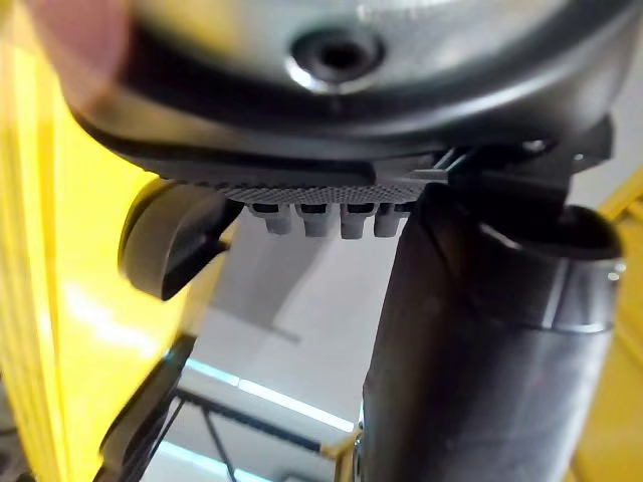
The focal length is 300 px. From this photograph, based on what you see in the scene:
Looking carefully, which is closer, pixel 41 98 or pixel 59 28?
pixel 59 28

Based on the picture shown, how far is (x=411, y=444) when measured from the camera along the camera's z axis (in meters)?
0.061

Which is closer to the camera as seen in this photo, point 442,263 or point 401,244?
point 442,263

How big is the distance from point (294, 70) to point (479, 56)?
25 millimetres

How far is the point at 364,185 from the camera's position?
6.8 centimetres

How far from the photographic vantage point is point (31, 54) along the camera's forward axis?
0.099 meters

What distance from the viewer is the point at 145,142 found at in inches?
2.09

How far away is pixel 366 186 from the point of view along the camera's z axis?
0.069m

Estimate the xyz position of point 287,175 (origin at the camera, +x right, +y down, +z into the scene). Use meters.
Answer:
(-0.009, -0.016, 0.061)

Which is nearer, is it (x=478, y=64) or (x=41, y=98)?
(x=478, y=64)

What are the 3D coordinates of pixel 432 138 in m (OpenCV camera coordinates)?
(0.016, -0.019, 0.048)

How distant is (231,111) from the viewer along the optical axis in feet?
0.147

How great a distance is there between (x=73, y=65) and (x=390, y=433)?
88 mm

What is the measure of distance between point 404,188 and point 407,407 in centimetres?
5.0

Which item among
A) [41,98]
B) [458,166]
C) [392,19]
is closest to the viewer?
[392,19]

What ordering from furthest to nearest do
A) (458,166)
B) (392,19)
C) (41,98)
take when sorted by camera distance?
(41,98)
(458,166)
(392,19)

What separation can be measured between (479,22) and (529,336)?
43mm

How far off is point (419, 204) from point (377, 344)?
1.62 inches

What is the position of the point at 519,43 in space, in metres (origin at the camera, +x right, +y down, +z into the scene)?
(0.024, -0.027, 0.038)

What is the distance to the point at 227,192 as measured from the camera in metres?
0.077

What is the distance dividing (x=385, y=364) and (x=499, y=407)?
0.028 metres

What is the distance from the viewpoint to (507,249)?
4.5 cm

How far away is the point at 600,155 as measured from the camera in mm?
55
